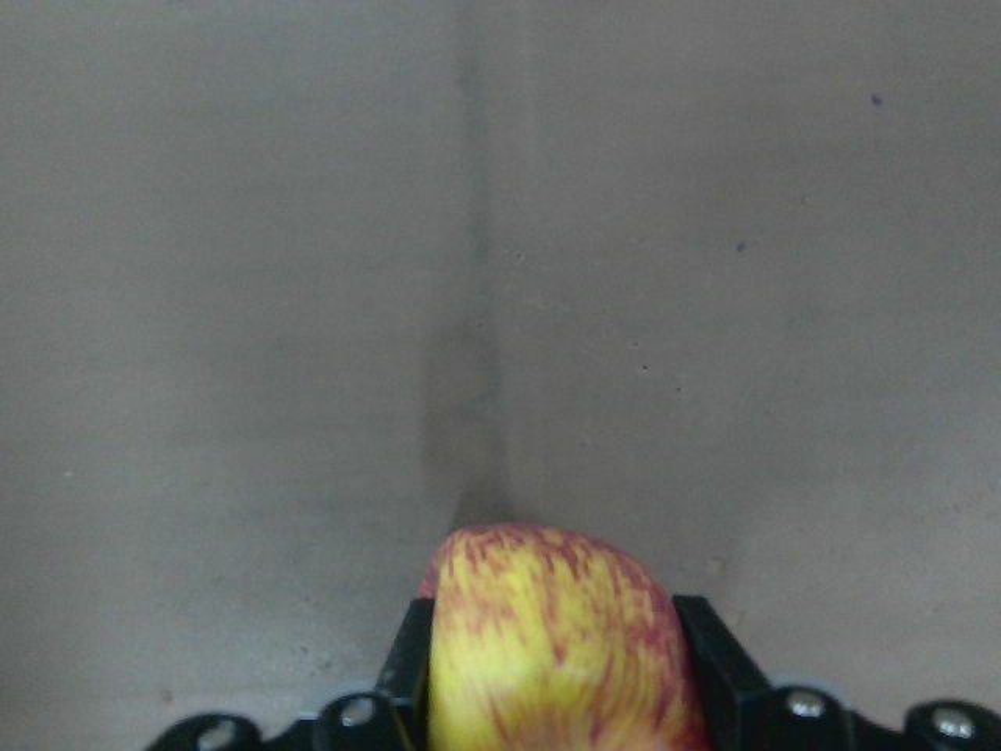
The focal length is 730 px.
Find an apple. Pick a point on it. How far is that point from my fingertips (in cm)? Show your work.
Where the fingertips would meet: at (557, 639), depth: about 16.0 cm
Apple: at (560, 650), depth: about 12.2 cm
Ahead = object depth - fingertip depth = 12.2 - 16.0 = -3.8 cm
Right of the fingertips: about -0.2 cm
Down from the fingertips: about -1.2 cm
Total distance = sqrt(ahead^2 + right^2 + down^2) = sqrt((-3.8)^2 + (-0.2)^2 + (-1.2)^2) = 4.0 cm
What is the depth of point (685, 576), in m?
0.18
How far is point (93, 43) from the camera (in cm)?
17.7
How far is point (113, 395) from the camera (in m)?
0.18
